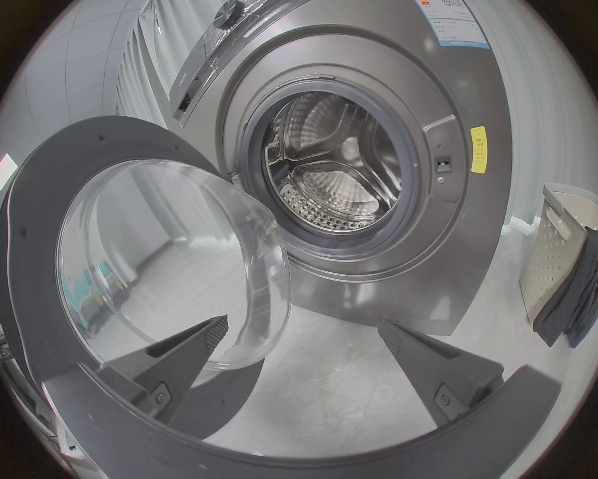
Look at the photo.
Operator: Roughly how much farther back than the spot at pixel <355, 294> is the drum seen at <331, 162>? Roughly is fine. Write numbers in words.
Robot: Thirteen centimetres
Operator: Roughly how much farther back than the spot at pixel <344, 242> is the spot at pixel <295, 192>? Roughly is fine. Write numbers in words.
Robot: Twenty-seven centimetres
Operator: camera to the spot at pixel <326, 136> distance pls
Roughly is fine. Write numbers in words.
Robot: Forty-six centimetres
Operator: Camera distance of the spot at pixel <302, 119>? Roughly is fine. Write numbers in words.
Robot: Forty-six centimetres
